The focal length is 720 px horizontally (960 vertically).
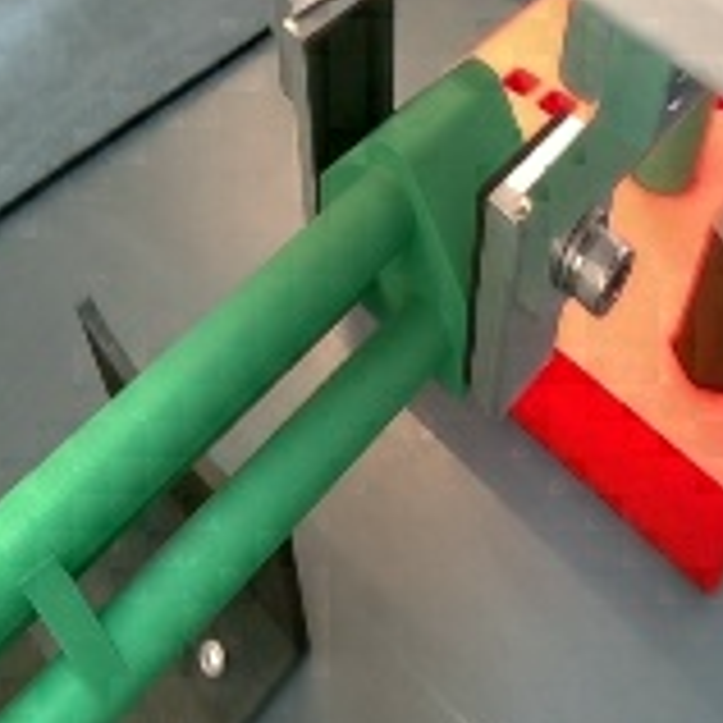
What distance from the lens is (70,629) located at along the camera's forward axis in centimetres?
10.4

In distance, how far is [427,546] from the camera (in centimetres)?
31.2

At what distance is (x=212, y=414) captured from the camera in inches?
4.50

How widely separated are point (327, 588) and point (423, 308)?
18.6 cm

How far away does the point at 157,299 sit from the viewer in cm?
39.8

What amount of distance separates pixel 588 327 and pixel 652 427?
4.5 cm

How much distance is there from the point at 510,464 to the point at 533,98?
0.158 meters

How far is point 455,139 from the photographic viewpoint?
0.133m

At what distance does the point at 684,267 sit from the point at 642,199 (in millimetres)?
38

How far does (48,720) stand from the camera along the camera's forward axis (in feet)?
0.347

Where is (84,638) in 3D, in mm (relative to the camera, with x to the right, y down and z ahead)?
(-41, 31, 105)

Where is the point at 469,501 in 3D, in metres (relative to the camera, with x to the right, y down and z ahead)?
(0.049, 0.048, 0.323)

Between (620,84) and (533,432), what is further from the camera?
(533,432)

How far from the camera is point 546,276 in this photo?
12.2cm

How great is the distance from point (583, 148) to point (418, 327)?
0.128 ft

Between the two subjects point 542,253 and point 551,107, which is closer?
point 542,253

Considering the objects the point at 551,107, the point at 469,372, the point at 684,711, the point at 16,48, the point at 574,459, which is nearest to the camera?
the point at 469,372

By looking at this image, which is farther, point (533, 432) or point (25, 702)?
point (533, 432)

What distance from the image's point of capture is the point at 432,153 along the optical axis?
13.1 centimetres

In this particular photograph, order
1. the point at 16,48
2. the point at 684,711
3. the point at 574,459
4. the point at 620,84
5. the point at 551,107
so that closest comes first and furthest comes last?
1. the point at 620,84
2. the point at 684,711
3. the point at 574,459
4. the point at 551,107
5. the point at 16,48

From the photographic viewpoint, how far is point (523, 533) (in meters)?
0.313

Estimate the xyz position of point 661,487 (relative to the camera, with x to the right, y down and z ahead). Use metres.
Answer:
(0.124, 0.039, 0.288)

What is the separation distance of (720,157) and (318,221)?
0.308 m
